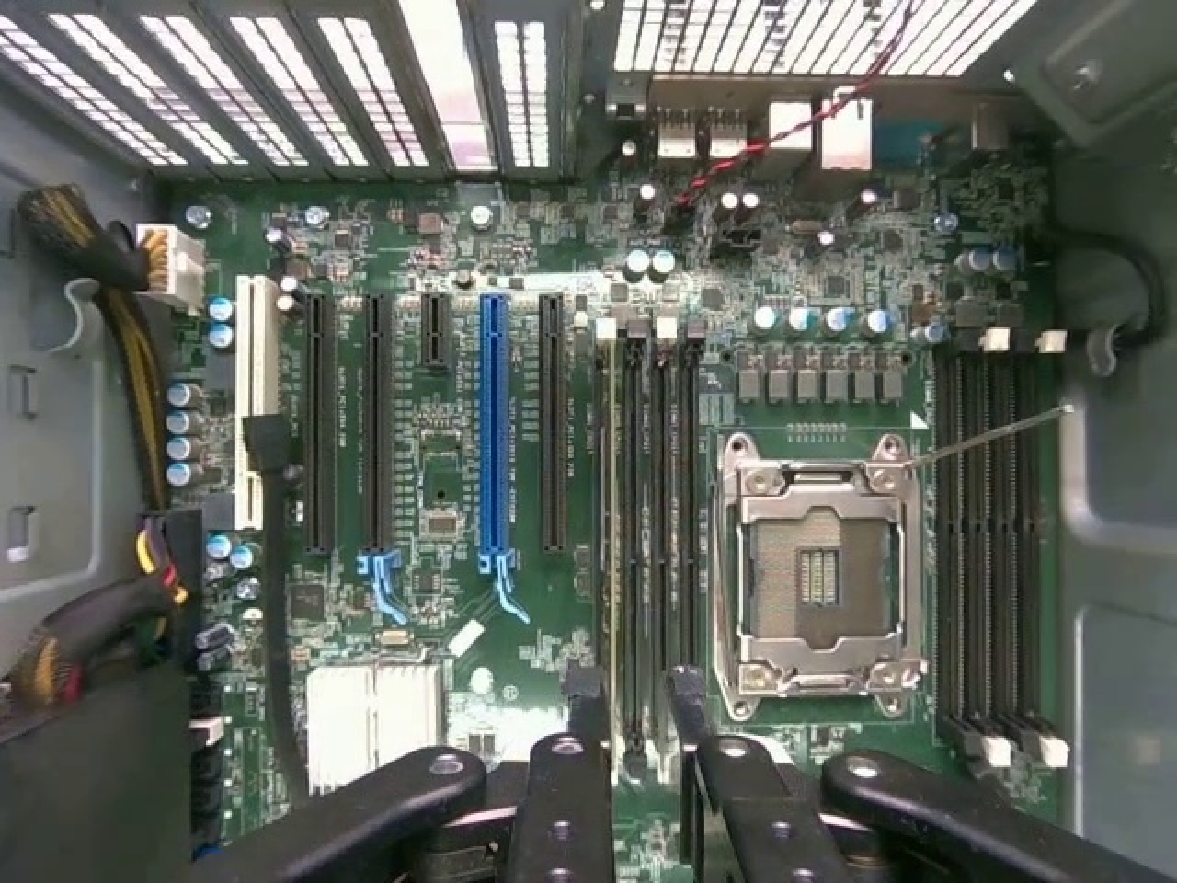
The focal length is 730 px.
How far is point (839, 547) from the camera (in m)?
0.260
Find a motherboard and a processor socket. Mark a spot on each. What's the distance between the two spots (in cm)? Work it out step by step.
Motherboard: pixel (615, 422), depth ≈ 25.8 cm
Processor socket: pixel (815, 538), depth ≈ 26.0 cm
Difference in the image plane ≈ 8.3 cm
Depth difference = 26.0 - 25.8 = 0.2 cm
Distance = √(difference in the image plane² + depth difference²) = √(8.3² + 0.2²) = 8.3 cm
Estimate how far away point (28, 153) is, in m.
0.198
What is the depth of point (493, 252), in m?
0.261
